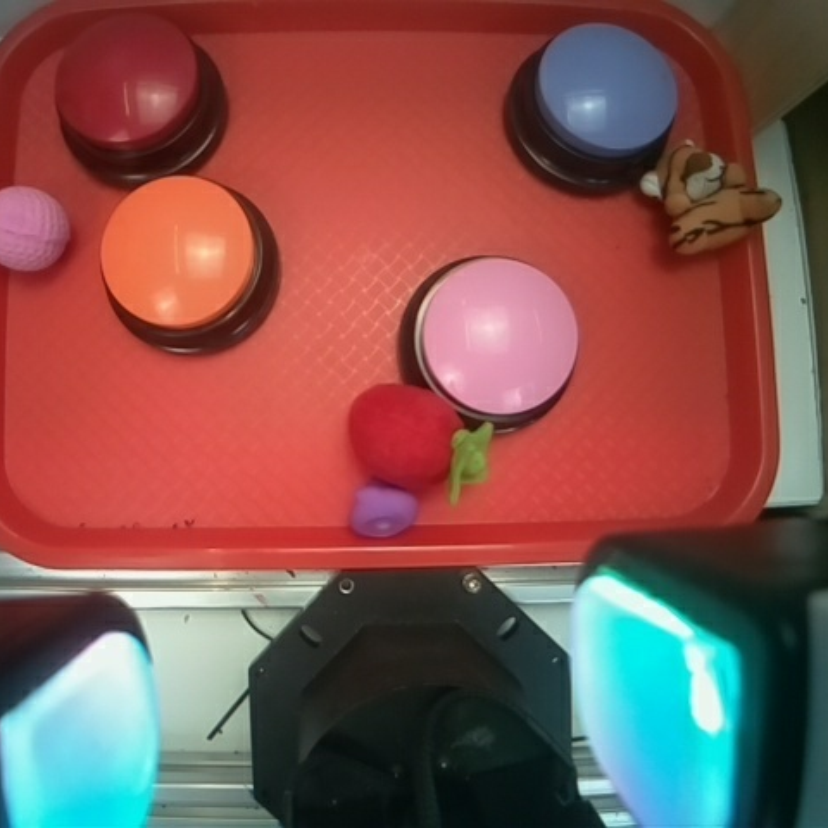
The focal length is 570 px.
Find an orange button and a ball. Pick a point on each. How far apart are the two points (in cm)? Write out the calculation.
Orange button: pixel (178, 242), depth ≈ 25.1 cm
Ball: pixel (21, 225), depth ≈ 24.9 cm
Offset in the image plane ≈ 7.3 cm
Depth offset = 25.1 − 24.9 = 0.2 cm
Straight-line distance = √(offset in the image plane² + depth offset²) = √(7.3² + 0.2²) = 7.3 cm
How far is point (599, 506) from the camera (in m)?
0.278
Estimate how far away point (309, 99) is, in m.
0.287
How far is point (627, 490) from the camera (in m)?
0.278
